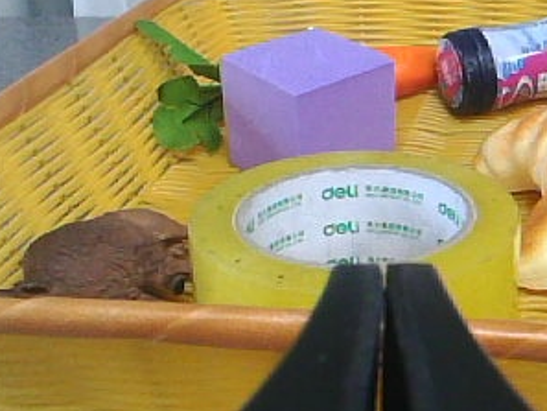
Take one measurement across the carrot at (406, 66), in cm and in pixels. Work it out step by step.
Real size ≈ 2.9 cm
Opposite edges: (405, 97), (408, 47)
Apparent size = √((408 - 405)² + (97 - 47)²) = 50 px
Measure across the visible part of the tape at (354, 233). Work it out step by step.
Real size ≈ 10.3 cm
Opposite edges: (190, 222), (512, 239)
Apparent size = √((512 - 190)² + (239 - 222)²) = 322 px
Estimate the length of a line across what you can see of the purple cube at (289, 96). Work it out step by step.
Real size ≈ 8.1 cm
Opposite edges: (224, 105), (392, 84)
Apparent size = √((392 - 224)² + (105 - 84)²) = 169 px
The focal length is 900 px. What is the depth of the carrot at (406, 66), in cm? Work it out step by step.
Depth = focal length × real size / apparent size = 900 × 2.9 / 50 = 52.2 cm
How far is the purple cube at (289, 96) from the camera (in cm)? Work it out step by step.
Depth = focal length × real size / apparent size = 900 × 8.1 / 169 = 43.1 cm
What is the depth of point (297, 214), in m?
0.34
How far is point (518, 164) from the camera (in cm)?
39.7
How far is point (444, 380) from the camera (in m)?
0.08
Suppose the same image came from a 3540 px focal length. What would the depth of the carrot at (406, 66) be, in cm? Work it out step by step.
Depth = focal length × real size / apparent size = 3540 × 2.9 / 50 = 205.3 cm
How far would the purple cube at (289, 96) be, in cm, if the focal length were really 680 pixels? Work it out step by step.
Depth = focal length × real size / apparent size = 680 × 8.1 / 169 = 32.6 cm
